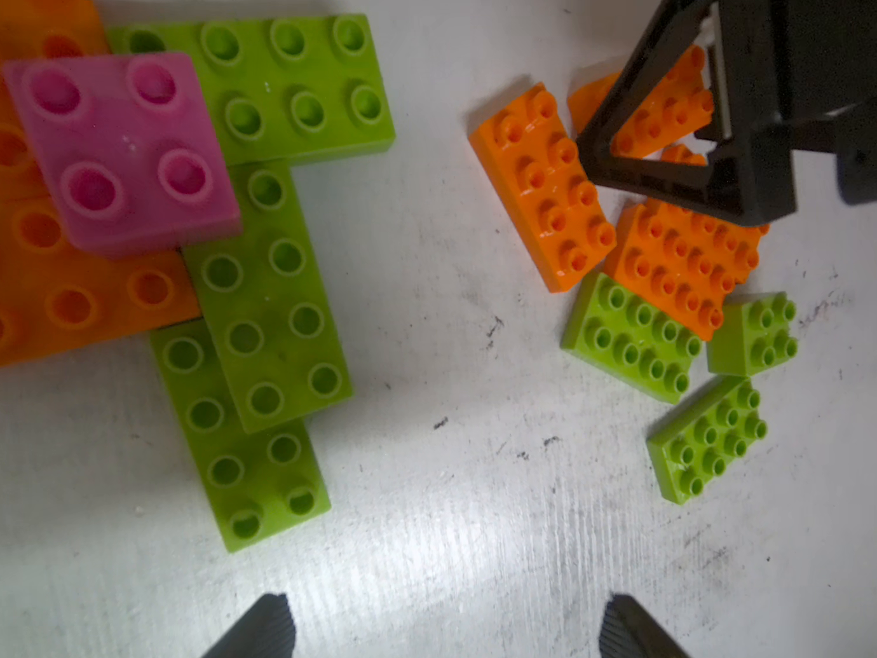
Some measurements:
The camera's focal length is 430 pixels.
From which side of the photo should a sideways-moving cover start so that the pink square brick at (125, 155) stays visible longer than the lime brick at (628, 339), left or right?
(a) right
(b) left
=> a
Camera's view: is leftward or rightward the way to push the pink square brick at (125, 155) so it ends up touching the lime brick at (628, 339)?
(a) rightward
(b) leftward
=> a
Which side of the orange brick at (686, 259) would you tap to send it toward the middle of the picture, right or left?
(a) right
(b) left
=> a
